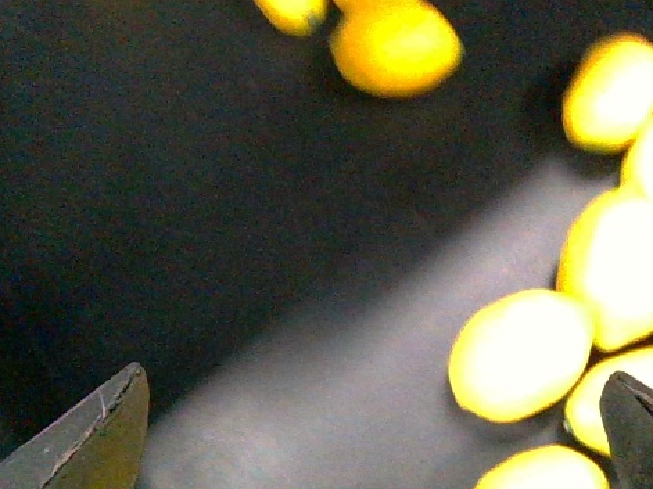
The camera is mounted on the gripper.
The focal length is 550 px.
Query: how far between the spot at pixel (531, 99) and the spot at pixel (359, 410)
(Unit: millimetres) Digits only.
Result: 256
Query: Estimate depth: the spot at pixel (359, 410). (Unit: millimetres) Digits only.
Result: 341
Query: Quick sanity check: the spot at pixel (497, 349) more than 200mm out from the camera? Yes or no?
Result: yes
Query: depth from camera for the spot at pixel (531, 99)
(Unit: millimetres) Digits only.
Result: 407
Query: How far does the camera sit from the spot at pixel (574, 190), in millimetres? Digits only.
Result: 376
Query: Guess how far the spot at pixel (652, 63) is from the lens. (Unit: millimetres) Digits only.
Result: 359
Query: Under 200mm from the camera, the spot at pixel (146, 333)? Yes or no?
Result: no
